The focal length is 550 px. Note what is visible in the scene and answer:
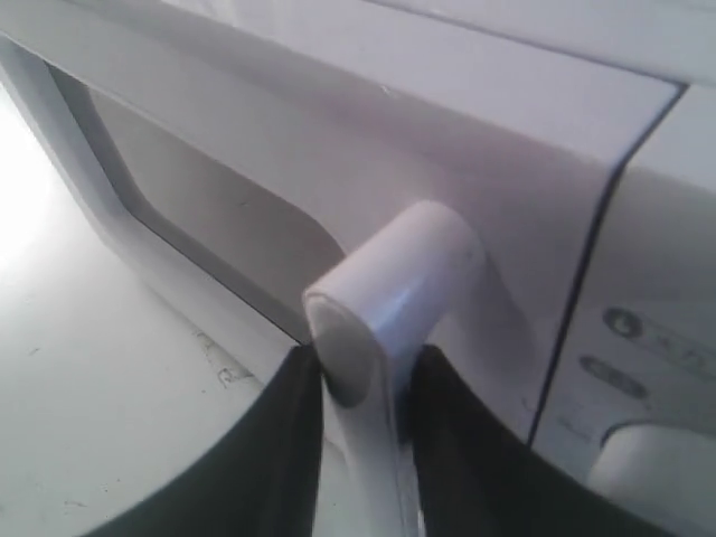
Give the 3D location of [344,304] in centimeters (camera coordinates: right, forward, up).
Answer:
(-0.2, 9.7, -1.0)

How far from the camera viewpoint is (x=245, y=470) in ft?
0.24

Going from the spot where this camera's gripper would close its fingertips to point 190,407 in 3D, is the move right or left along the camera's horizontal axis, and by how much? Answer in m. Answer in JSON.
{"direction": "left", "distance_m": 0.096}

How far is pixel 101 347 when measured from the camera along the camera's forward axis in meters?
0.35

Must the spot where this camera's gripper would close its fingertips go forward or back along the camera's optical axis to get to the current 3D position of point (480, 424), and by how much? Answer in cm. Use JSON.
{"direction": "back", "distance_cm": 3.5}

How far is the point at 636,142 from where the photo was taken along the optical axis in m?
0.08

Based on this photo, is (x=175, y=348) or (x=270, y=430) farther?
(x=175, y=348)

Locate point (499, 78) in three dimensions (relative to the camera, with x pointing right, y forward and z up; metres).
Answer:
(0.026, 0.100, 0.031)

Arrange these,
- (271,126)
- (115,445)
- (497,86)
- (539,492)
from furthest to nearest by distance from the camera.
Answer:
(115,445), (271,126), (497,86), (539,492)

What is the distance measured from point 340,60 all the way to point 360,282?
0.152 feet

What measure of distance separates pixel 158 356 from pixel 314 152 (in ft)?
0.83

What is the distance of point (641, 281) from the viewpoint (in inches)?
3.54

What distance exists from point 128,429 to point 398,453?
0.24 metres

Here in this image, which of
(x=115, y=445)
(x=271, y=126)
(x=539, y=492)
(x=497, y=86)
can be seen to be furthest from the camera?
(x=115, y=445)

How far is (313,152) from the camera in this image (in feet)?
0.44

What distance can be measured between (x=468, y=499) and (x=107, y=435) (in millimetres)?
294

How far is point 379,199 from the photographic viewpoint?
0.12 metres

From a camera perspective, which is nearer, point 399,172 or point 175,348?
point 399,172

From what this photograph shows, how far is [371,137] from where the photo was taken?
0.12 meters

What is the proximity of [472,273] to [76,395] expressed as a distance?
301 mm

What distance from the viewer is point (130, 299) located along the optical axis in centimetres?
37.6

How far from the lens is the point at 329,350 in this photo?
0.11m

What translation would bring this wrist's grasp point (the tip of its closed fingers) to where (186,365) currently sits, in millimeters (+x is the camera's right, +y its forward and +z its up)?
(-105, 215, -37)

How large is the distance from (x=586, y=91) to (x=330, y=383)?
0.07 meters

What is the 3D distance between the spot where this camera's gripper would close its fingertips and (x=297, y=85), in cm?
7.2

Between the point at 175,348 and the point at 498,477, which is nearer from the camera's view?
the point at 498,477

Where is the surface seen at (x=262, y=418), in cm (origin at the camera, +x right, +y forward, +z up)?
(-1.5, 8.7, -2.7)
